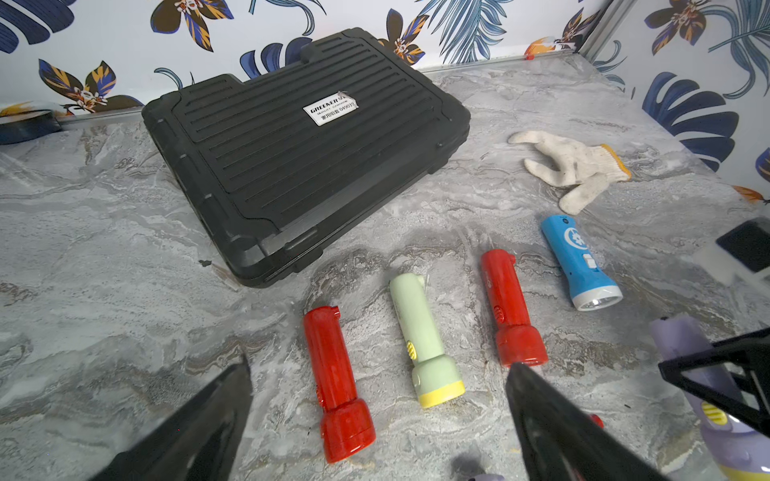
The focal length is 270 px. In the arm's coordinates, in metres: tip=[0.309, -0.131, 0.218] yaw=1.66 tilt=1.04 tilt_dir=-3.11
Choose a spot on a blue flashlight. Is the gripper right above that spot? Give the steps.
Blue flashlight: at (594, 293)
Going straight down, the gripper lands at: (360, 399)
Offset right in the image ≈ 0.262 m
Offset up in the image ≈ 0.095 m
Image right, in the arm's axes = (cos(yaw), sin(yaw)) = (cos(1.66), sin(1.66)) = (-0.089, 0.996)
Image up, in the arm's axes = (-sin(yaw), cos(yaw)) = (-0.996, -0.089)
Move = offset right × image right + offset up × image up = 0.262 × (-0.089, 0.996) + 0.095 × (-0.996, -0.089) = (-0.118, 0.252) m
Goal = tip + move = (0.309, -0.131) + (-0.118, 0.252) = (0.191, 0.121) m
Distance to move = √((-0.118)² + 0.252²) = 0.278 m
Lined up (within 0.02 m)? 0.278 ≥ 0.02, so no
